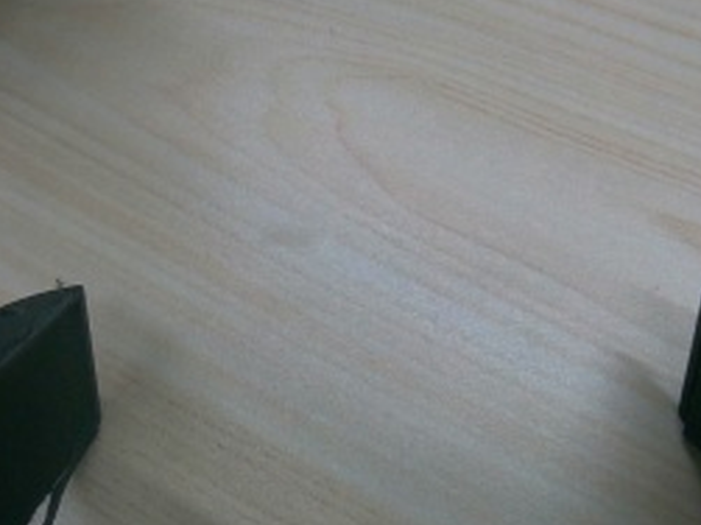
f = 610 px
The surface at 57,506 lies at a distance from the surface at 6,43 of about 10 cm.
The surface at 559,241 sits 11 cm from the camera.
The camera's distance to the surface at 467,138 comes out to 12 cm.
Relative to the camera, the surface at 423,227 sits at a depth of 12 cm.
In this photo, of the surface at 57,506 and the surface at 6,43, the one closer to the camera is the surface at 57,506.
